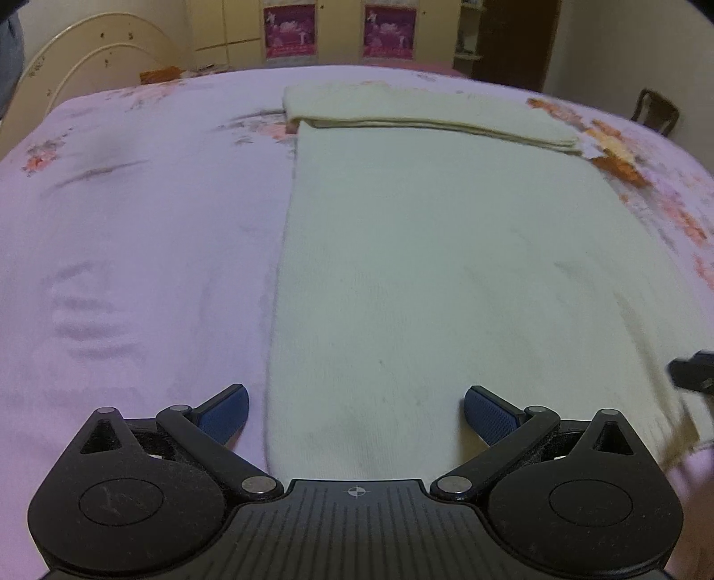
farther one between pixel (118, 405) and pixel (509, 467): pixel (118, 405)
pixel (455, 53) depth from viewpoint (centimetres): 220.7
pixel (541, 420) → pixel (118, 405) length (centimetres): 19.6
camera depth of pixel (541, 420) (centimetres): 8.9
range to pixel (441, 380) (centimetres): 15.7
